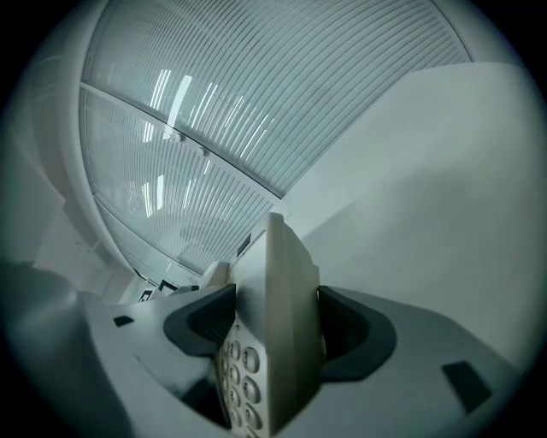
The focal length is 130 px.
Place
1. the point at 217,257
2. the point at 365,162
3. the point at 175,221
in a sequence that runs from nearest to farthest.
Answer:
the point at 365,162 < the point at 175,221 < the point at 217,257

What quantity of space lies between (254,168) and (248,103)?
21.2 cm

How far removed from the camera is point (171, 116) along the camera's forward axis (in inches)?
12.39

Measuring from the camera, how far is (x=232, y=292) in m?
0.083

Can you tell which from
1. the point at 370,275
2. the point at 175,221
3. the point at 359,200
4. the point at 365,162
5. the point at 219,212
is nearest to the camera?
the point at 370,275

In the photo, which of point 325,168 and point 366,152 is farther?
point 325,168

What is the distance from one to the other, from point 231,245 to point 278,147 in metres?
0.572

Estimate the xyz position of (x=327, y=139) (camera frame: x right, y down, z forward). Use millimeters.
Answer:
(162, -242, 341)

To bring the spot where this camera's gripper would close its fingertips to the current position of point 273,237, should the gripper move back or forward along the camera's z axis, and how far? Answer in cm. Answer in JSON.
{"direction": "back", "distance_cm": 2.6}

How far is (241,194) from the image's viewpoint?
0.500 m

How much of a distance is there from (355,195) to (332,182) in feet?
0.278

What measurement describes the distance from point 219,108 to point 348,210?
17.83 inches

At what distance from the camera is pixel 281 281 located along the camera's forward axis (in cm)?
6.4

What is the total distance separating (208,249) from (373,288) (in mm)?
874

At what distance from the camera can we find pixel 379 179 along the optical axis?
0.146 metres

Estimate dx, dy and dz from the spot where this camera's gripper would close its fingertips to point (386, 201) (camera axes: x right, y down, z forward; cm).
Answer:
(13.7, -7.4, 1.5)

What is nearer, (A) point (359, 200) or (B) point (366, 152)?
(A) point (359, 200)

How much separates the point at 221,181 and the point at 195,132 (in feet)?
0.678

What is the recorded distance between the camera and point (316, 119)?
30.9cm

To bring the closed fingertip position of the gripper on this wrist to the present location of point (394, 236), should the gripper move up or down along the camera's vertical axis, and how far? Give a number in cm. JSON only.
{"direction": "up", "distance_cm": 3.6}

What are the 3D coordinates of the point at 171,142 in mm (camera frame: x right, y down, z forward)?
(-400, -298, 377)

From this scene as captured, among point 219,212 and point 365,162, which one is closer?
point 365,162

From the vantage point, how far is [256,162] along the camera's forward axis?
1.370ft

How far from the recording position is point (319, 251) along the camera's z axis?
17.5cm

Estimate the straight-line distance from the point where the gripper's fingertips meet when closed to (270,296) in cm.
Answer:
5.1

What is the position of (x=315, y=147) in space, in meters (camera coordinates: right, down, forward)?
(0.129, -0.224, 0.363)

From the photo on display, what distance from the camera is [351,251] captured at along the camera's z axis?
5.17 inches
